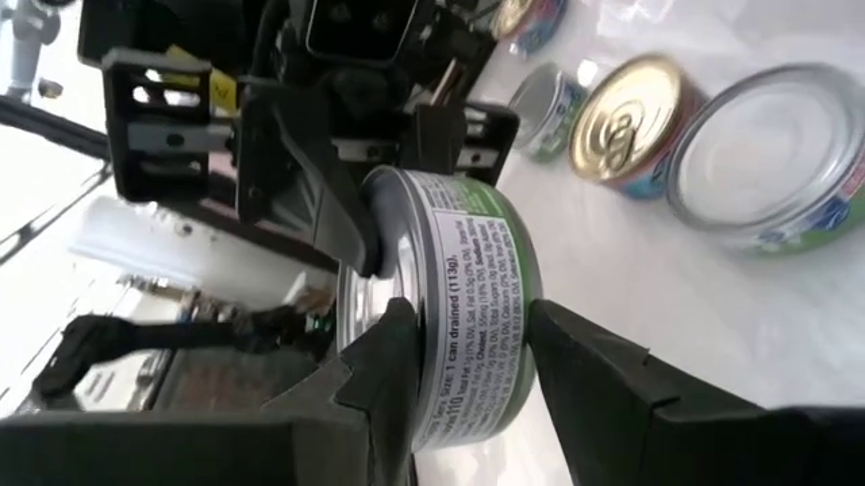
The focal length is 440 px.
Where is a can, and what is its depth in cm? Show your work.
Location: (457, 257)
Opposite edges: (426, 448), (449, 178)
Apparent span = √((449 - 426)² + (448 - 178)²) = 271 px
Actual span ≈ 6.9 cm
Depth = focal length · actual span / apparent span = 440 · 6.9 / 271 = 11.2 cm
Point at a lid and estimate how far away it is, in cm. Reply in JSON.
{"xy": [767, 150], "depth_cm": 19.9}
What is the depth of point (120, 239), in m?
3.113
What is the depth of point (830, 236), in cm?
18.9
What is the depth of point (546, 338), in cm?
9.7
